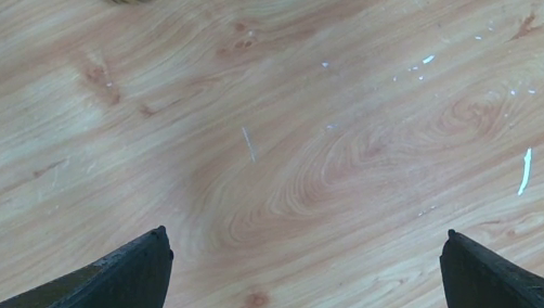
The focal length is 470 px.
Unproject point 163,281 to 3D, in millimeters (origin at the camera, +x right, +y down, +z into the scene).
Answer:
(-32, 38, 141)

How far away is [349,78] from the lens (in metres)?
0.307

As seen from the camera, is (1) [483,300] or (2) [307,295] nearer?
(1) [483,300]

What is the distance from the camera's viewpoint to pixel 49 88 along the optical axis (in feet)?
0.971

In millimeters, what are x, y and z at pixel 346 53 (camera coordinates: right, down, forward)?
(49, -65, 306)

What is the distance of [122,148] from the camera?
0.300m

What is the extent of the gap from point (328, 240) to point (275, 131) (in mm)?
80

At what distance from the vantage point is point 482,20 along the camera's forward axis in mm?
311

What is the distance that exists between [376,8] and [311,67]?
58 mm

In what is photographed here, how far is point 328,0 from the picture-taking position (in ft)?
0.998

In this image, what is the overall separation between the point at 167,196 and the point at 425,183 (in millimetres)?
171

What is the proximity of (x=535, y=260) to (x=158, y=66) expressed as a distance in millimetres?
293

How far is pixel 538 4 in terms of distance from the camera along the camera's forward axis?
0.313 m

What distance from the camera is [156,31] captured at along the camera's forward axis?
29.9cm

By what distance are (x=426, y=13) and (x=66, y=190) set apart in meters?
0.256

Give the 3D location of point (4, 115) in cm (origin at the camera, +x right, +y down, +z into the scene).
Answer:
(-15.9, -2.3, 29.5)

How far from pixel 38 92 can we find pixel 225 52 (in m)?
0.115

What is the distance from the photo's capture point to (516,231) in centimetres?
31.9

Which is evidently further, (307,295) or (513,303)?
(307,295)

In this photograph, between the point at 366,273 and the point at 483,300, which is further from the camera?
the point at 366,273

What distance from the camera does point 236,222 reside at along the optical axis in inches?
12.06
